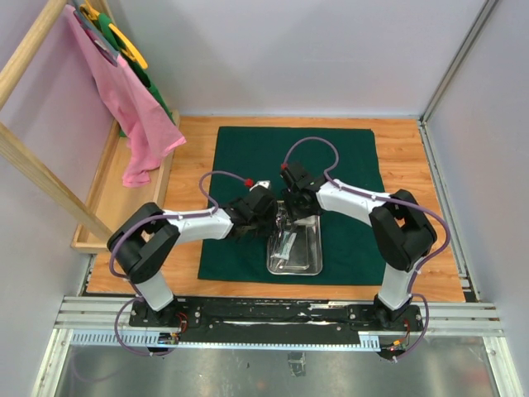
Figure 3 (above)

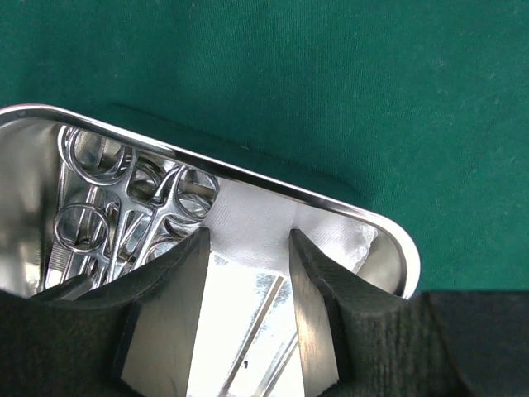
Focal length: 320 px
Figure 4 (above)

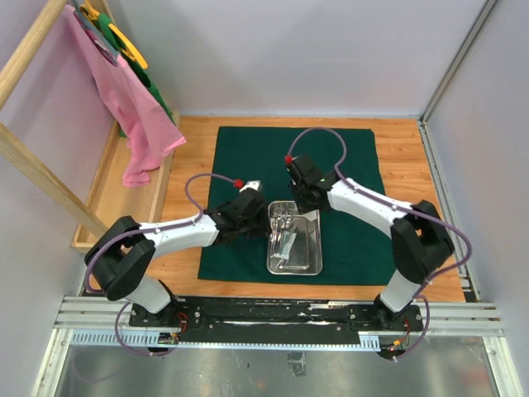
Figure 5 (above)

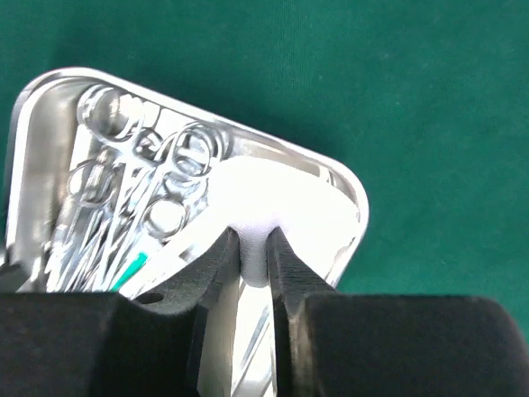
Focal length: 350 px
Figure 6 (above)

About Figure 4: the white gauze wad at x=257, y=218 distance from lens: 141 millimeters
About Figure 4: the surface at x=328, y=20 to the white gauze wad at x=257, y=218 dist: 83 millimeters
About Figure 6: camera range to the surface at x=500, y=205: 210 millimeters
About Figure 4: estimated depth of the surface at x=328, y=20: 120 millimeters
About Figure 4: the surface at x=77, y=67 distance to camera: 127 millimeters
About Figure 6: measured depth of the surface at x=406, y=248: 221 millimeters
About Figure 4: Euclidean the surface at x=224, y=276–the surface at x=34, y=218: 96 millimeters
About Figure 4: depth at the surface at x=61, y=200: 149 millimeters
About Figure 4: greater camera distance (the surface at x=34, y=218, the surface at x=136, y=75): The surface at x=34, y=218
